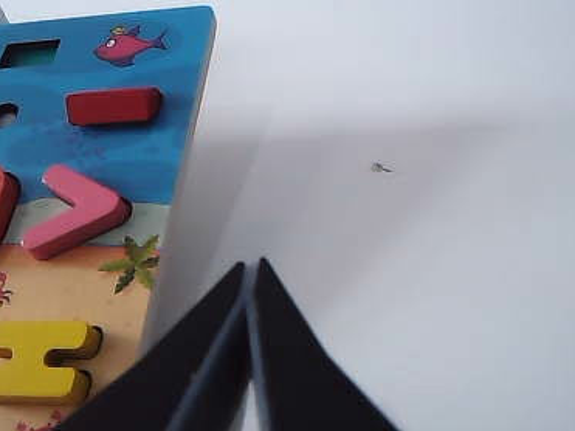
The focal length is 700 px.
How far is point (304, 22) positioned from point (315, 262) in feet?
0.670

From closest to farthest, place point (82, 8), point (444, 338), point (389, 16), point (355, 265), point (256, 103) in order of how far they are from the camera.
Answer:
point (444, 338) < point (355, 265) < point (256, 103) < point (389, 16) < point (82, 8)

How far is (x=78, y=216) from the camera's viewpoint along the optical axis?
235mm

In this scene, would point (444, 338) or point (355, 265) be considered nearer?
point (444, 338)

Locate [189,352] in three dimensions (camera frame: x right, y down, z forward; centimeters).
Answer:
(-1.2, 1.6, 8.7)

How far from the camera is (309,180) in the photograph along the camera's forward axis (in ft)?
0.951

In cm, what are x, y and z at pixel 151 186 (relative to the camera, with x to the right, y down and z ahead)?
(-4.7, -1.0, 24.4)

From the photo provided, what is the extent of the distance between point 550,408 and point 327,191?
0.393ft

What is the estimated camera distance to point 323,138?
312 mm

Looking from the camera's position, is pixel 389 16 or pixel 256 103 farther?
pixel 389 16

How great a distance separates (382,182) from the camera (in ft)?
0.924

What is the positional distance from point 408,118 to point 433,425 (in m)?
0.153

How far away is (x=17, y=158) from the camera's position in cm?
26.4

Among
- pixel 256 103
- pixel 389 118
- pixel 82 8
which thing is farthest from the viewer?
pixel 82 8

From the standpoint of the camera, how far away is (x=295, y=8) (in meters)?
0.426

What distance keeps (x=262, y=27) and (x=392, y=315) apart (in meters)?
0.241

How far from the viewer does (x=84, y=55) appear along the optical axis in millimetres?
288

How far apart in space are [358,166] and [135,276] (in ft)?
0.358

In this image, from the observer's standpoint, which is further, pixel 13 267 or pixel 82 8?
pixel 82 8

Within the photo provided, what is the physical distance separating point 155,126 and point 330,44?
0.155 meters

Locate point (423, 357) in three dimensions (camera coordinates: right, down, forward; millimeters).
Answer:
(41, 42, 214)

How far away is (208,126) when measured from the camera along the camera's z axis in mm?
338

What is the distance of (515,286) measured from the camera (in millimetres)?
229
